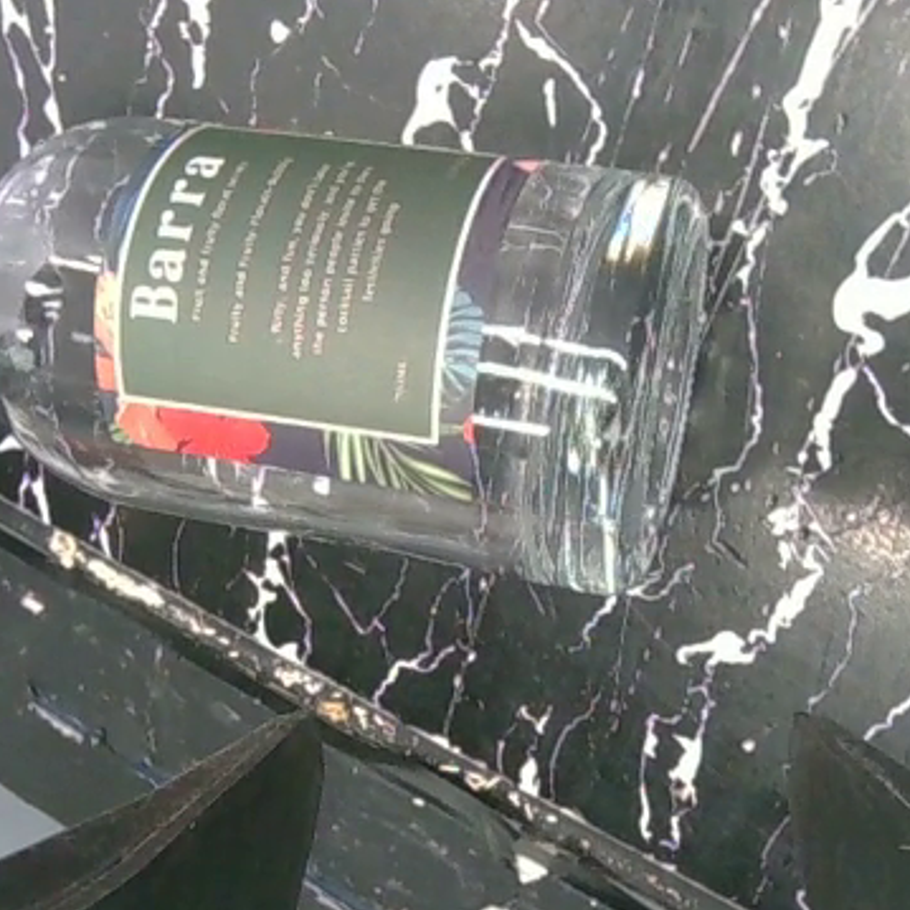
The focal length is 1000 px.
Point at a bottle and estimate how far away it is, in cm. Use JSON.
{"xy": [422, 353], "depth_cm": 18.6}
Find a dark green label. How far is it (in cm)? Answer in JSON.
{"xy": [287, 267], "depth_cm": 18.9}
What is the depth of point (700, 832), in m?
0.306
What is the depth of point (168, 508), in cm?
23.4
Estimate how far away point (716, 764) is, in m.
0.297
